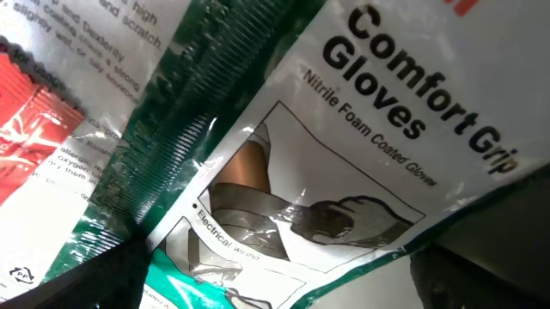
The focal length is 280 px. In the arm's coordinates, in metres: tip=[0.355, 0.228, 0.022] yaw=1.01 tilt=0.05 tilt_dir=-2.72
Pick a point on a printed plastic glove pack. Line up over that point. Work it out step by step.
Printed plastic glove pack: pixel (344, 172)
Where the gripper would land: (274, 253)
Gap right in the image ≈ 0.020 m
Gap up in the image ≈ 0.035 m
Image right, in the arm's axes = (cos(yaw), sin(yaw)) = (cos(1.01), sin(1.01)) = (0.532, 0.847)
Image up, in the arm's axes = (-sin(yaw), cos(yaw)) = (-0.847, 0.532)
Move = gap right × image right + gap up × image up = 0.020 × (0.532, 0.847) + 0.035 × (-0.847, 0.532) = (-0.019, 0.036) m
Goal = tip + move = (0.355, 0.228) + (-0.019, 0.036) = (0.336, 0.264) m
Length of the move = √((-0.019)² + 0.036²) = 0.041 m
Already lined up (within 0.02 m)? 0.041 ≥ 0.02, so no
